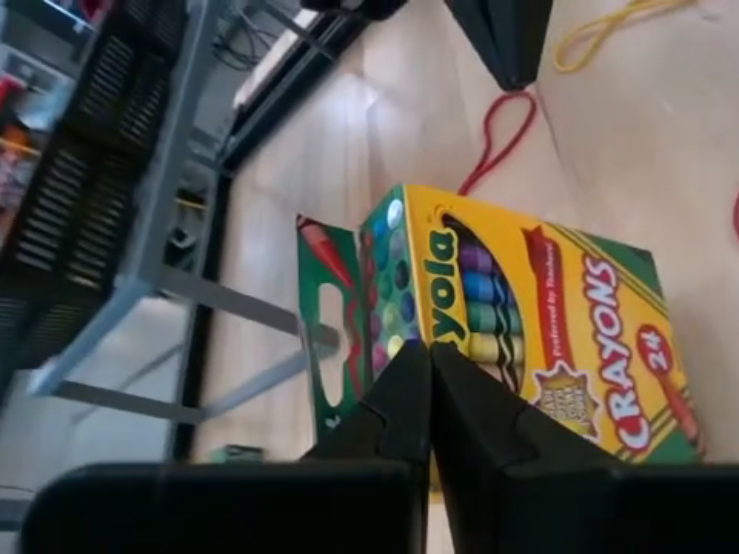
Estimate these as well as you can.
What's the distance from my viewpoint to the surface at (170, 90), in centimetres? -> Approx. 35.5 centimetres
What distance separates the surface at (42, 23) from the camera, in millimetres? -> Approx. 3806 millimetres
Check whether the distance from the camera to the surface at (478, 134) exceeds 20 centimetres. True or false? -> True
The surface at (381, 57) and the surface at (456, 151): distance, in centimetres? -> Approx. 17.3 centimetres
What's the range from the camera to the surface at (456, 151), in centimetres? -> Approx. 31.0 centimetres
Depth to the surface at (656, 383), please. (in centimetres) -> Approx. 13.4 centimetres
